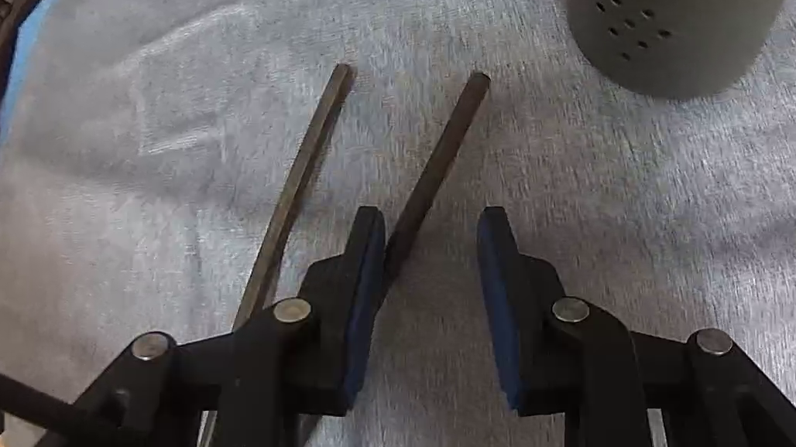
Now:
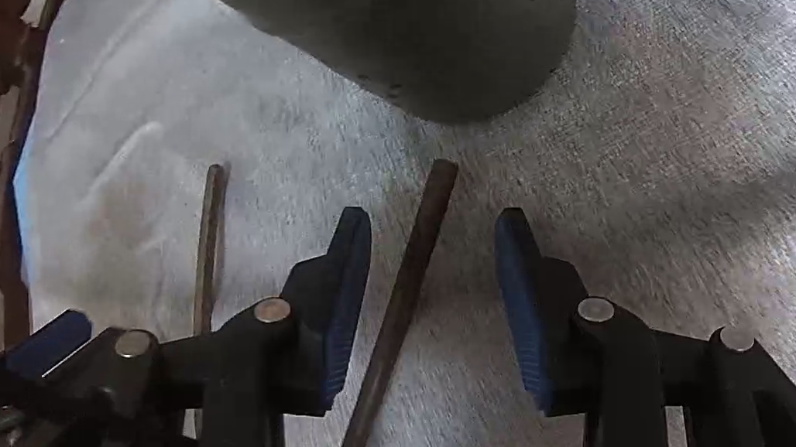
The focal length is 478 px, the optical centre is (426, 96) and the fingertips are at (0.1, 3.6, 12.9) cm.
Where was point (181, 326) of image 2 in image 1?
[230, 234]
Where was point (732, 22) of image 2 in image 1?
out of view
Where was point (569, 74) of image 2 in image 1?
[751, 86]
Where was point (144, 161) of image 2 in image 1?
[222, 42]
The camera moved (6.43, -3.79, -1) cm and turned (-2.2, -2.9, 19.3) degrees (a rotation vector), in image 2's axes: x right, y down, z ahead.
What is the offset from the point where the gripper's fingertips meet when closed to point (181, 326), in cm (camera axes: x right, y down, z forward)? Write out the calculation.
Match in image 1: (230, 234)
Lens distortion: too large to triangulate
Depth ≈ 17.6 cm
Right of the camera ≈ -11.0 cm
Down from the camera ≈ 10.4 cm
Offset = (right, down, depth) − fingertips = (-11.0, 10.4, 17.6) − (0.1, 3.6, 12.9) = (-11.1, 6.8, 4.7) cm
Is that point where the fingertips would close? no
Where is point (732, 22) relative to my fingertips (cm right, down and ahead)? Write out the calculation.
Match in image 1: out of view, so can't triangulate
Depth ≈ 11.3 cm
Right of the camera ≈ 8.6 cm
Down from the camera ≈ -2.1 cm
Offset = (right, down, depth) − fingertips = (8.6, -2.1, 11.3) − (0.1, 3.6, 12.9) = (8.5, -5.7, -1.6) cm
Is that point where the fingertips would close? no
